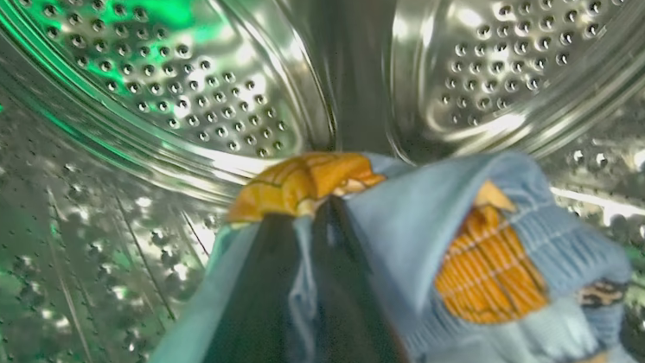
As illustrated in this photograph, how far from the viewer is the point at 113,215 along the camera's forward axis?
12.54 inches

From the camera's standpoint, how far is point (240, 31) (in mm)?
291

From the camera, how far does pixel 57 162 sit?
1.015ft

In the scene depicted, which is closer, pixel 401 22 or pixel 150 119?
pixel 401 22

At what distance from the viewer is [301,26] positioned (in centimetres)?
27.5

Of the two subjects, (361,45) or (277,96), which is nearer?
(361,45)

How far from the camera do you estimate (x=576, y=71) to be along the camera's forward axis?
299mm

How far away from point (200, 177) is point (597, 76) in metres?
0.32

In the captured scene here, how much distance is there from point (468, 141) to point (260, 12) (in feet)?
0.62

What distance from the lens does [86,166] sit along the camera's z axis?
0.33 metres

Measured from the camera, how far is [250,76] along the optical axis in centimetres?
31.6

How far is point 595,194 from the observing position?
0.29 meters

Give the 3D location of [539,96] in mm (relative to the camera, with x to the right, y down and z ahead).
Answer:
(165, -64, 316)

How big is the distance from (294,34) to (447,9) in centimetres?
10.3

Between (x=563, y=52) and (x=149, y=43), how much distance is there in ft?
0.99

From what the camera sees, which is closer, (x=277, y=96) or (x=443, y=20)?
(x=443, y=20)

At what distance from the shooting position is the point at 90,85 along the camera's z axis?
12.43 inches

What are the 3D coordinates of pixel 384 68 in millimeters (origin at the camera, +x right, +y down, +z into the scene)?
(43, -77, 284)

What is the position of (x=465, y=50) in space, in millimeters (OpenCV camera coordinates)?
(102, -93, 292)

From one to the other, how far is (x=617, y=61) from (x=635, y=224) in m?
0.12

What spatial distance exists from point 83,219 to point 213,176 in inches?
4.12
